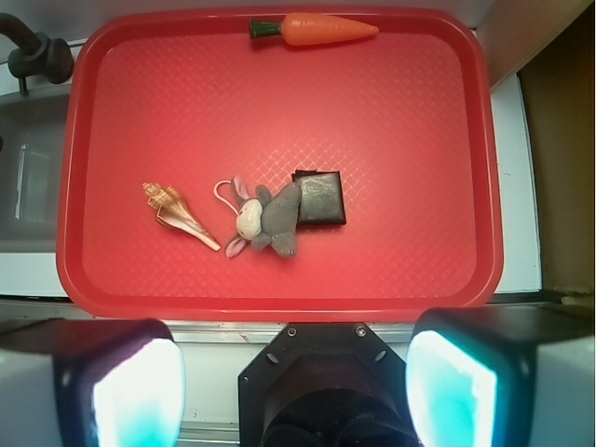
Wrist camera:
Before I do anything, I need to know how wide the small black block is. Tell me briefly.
About 0.038 metres across.

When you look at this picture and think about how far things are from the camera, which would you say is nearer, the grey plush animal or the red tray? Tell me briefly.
The grey plush animal, by the look of it.

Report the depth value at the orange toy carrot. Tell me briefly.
Its depth is about 0.299 metres.

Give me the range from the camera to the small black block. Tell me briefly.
The depth is 0.270 metres.

